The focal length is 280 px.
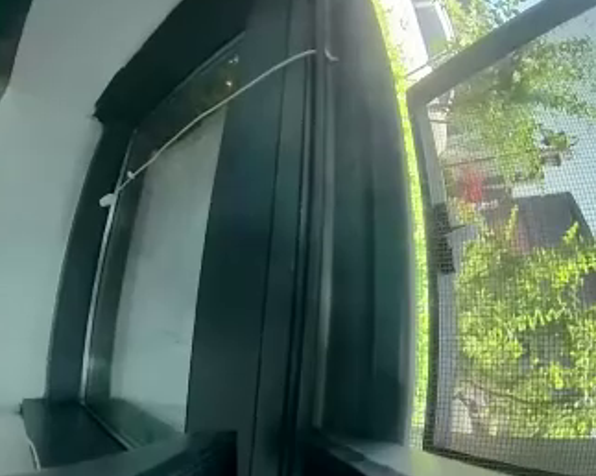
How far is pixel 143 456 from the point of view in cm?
5.6

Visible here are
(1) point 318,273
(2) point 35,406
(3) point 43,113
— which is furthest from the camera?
(3) point 43,113

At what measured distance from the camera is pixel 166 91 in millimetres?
563

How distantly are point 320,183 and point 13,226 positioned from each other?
0.691 metres

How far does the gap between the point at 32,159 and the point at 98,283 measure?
0.341 metres

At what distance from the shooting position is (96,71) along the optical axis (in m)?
0.629

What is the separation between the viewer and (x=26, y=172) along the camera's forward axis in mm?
483

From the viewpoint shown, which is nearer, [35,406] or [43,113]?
[35,406]

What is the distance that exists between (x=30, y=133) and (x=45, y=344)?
0.495 m

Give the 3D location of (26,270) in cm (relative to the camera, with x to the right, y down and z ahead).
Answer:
(-57.4, 4.2, 44.4)

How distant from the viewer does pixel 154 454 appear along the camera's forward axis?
0.058 meters

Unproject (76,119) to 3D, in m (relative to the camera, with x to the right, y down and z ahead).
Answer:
(-0.540, -0.325, 0.580)

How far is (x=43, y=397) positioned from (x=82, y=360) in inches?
4.88

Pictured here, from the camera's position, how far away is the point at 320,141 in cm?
14.0

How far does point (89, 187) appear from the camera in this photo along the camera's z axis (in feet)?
1.853

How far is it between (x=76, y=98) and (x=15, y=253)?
0.421 metres

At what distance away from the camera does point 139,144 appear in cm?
60.4

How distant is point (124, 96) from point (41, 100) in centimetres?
23.1

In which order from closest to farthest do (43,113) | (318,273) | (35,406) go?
(318,273) → (35,406) → (43,113)

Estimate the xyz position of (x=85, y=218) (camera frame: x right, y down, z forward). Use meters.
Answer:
(-0.476, -0.062, 0.545)

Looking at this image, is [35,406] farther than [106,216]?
No

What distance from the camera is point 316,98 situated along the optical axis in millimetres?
150

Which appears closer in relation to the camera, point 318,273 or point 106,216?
point 318,273
